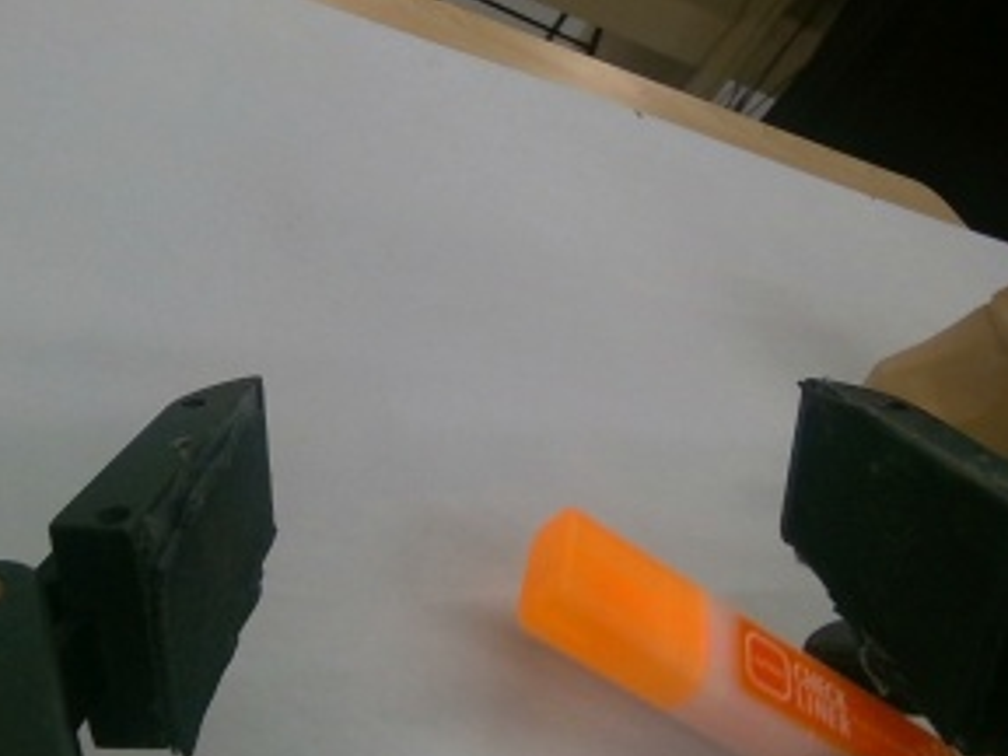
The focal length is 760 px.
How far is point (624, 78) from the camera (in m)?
0.482
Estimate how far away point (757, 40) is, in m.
1.628
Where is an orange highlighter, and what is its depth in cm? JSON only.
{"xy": [614, 607], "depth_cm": 14.2}
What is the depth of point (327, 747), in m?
0.137
